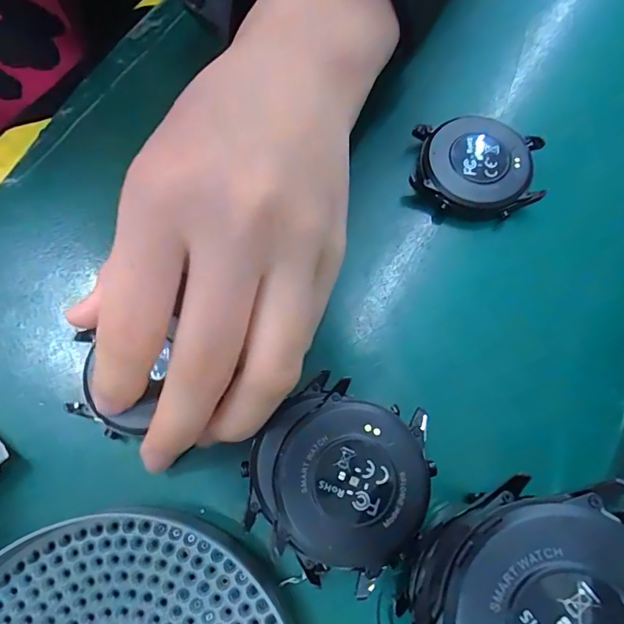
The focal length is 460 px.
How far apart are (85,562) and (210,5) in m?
0.21

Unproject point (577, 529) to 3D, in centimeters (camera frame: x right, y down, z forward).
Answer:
(4.8, 4.0, 8.3)

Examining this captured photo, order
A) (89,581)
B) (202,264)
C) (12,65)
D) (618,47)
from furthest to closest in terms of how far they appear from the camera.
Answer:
(618,47) → (12,65) → (89,581) → (202,264)

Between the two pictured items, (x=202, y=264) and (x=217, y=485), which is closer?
(x=202, y=264)

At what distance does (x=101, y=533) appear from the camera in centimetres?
14.5

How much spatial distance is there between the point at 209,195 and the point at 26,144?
0.452 ft

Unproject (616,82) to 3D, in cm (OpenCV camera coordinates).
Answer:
(27.3, -20.5, 41.0)

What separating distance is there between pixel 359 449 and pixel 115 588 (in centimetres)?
8.7

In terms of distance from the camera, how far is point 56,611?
0.14m

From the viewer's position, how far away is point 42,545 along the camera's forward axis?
5.67 inches

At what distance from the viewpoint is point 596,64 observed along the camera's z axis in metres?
0.45

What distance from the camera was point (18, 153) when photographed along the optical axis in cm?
19.6

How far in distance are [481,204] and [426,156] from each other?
1.24 inches

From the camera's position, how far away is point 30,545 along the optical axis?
5.67 inches

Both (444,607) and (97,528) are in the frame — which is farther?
(97,528)

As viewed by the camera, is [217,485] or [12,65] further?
[12,65]

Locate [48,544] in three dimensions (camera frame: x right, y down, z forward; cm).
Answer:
(-8.3, 7.3, 14.4)

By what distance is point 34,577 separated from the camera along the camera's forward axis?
141 mm

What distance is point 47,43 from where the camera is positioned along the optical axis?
0.23 metres

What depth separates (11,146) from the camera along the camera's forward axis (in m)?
0.20

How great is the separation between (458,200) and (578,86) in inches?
16.23

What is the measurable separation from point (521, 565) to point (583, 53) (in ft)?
1.83

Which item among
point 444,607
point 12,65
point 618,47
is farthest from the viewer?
point 618,47
